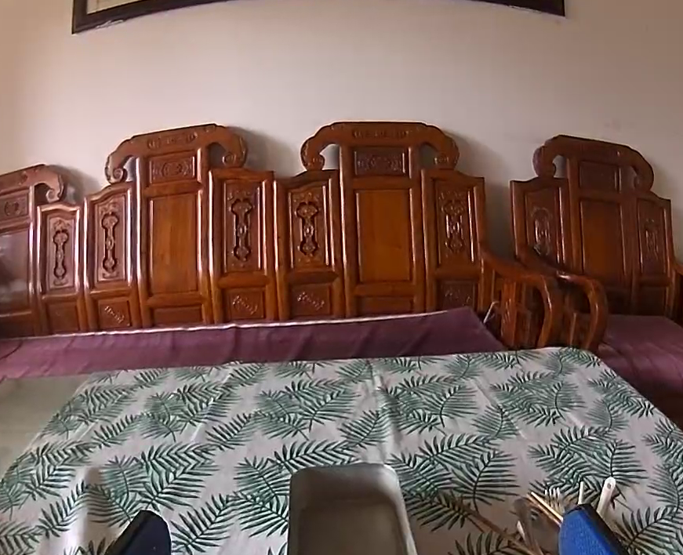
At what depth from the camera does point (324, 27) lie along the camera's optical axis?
1.541m

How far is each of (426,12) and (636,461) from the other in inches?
61.31

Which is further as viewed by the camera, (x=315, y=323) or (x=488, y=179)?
(x=488, y=179)

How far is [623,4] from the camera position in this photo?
4.945 feet

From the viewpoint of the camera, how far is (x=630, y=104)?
159.0cm

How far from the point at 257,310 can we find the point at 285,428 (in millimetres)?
914

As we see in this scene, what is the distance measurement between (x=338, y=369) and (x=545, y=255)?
3.388 feet

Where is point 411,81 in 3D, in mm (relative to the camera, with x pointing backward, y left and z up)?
(-1586, -231, 695)

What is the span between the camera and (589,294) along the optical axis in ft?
3.533

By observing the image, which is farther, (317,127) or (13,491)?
(317,127)

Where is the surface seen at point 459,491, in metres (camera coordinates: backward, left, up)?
(-0.546, -0.147, -0.263)

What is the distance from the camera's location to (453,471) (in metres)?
0.590

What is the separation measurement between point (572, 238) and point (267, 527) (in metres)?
1.501

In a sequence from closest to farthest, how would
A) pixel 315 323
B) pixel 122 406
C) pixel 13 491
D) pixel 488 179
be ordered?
pixel 13 491 → pixel 122 406 → pixel 315 323 → pixel 488 179

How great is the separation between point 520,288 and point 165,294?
113.6 cm

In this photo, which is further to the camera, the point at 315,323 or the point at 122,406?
the point at 315,323

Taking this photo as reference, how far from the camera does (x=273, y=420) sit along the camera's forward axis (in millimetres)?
734

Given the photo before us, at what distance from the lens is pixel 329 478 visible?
1.726ft

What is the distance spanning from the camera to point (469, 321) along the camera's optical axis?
147.2cm

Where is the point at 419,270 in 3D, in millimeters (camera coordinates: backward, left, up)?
(-1600, -257, 25)

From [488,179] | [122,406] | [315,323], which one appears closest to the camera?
[122,406]

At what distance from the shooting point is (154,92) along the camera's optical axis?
1570 mm

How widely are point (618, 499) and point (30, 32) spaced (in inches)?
91.03
